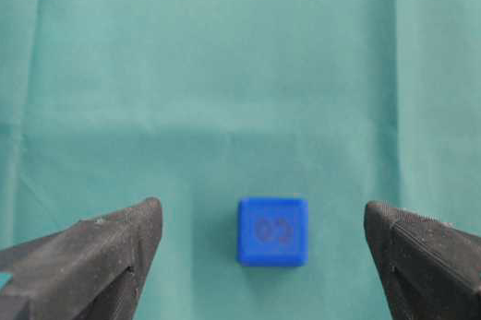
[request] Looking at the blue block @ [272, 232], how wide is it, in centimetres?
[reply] 3.8 centimetres.
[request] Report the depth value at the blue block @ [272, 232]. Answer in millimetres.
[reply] 323 millimetres.
